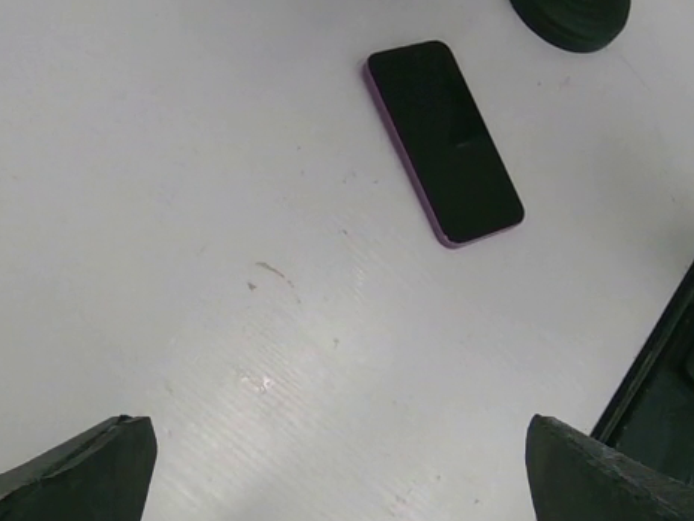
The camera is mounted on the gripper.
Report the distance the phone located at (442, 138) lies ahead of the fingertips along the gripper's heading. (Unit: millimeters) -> The phone located at (442, 138) lies ahead of the gripper tips, along the gripper axis, by 319mm.
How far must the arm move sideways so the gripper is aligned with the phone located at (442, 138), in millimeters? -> Centering the tool tip on the phone located at (442, 138) calls for a sideways translation of 68mm right.
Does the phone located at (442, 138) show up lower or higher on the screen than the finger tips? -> The phone located at (442, 138) is higher in the camera image.
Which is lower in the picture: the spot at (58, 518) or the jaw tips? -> The spot at (58, 518) is lower in the picture.
